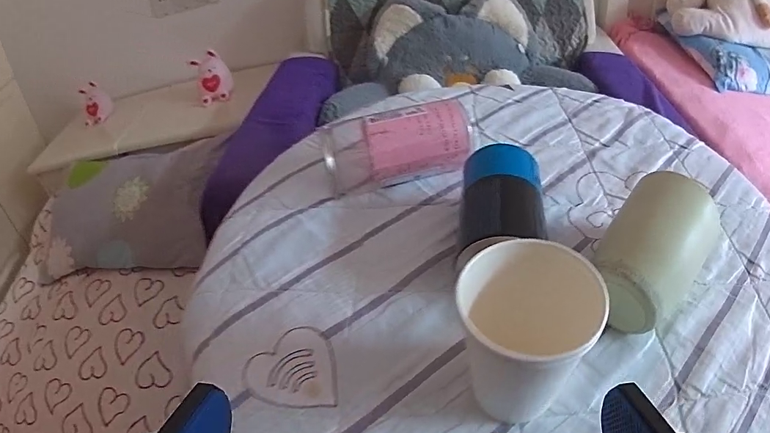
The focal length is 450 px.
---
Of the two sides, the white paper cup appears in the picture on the right.
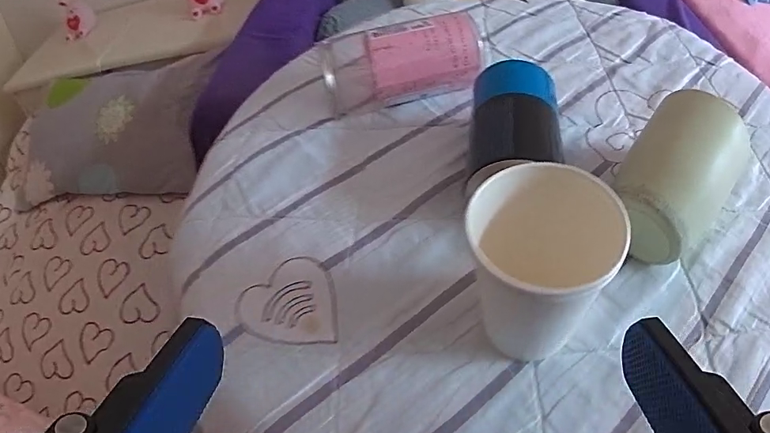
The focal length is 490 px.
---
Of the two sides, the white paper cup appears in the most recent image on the right.
